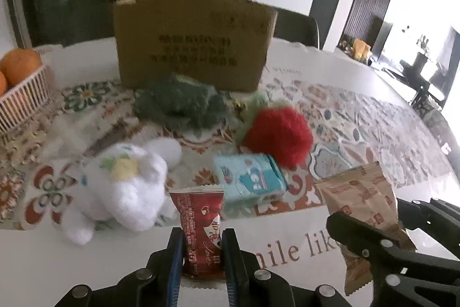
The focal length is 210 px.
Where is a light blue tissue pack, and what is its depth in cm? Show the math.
Location: (249, 180)
Endpoints: (248, 153), (253, 203)
Apparent size = √((253 - 248)² + (203 - 153)²) = 50 px
True size ≈ 5.4 cm
Depth = focal length · true size / apparent size = 210 · 5.4 / 50 = 22.7 cm
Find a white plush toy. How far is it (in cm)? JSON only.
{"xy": [125, 187], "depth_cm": 15.2}
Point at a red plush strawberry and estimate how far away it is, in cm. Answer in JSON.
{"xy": [278, 135], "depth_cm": 22.0}
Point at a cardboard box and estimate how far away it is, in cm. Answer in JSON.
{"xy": [195, 44], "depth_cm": 26.8}
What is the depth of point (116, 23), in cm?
22.6
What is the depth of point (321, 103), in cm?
36.3
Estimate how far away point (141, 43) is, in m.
0.260
